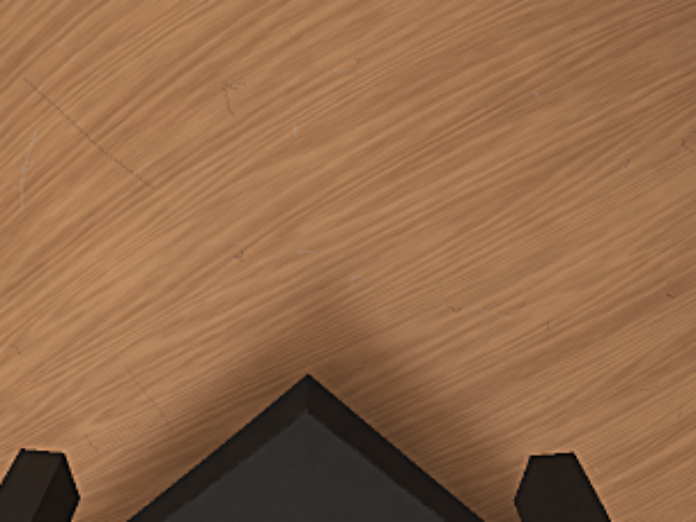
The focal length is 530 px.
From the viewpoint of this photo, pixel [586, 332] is 19.4cm away.
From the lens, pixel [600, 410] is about 20.8cm away.
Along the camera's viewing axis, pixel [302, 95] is 16.0cm out.
